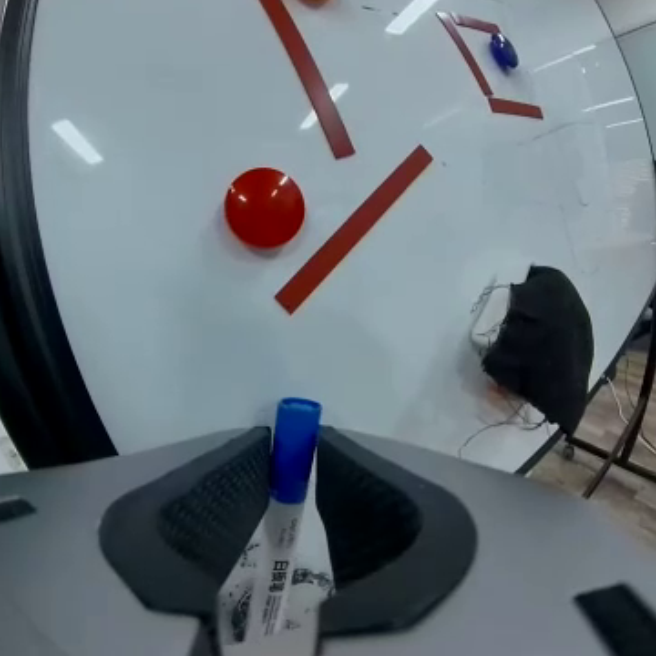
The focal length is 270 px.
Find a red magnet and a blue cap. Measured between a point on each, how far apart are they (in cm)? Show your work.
Red magnet: pixel (263, 199), depth ≈ 9.7 cm
Blue cap: pixel (296, 429), depth ≈ 10.6 cm
Difference across the image ≈ 9.1 cm
Depth difference = 10.6 - 9.7 = 0.9 cm
Straight-line distance = sqrt(difference across the image^2 + depth difference^2) = sqrt(9.1^2 + 0.9^2) = 9.1 cm
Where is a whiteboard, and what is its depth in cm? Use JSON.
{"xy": [166, 86], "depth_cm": 8.9}
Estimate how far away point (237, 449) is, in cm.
8.6
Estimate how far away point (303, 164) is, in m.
0.108
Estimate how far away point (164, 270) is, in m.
0.097
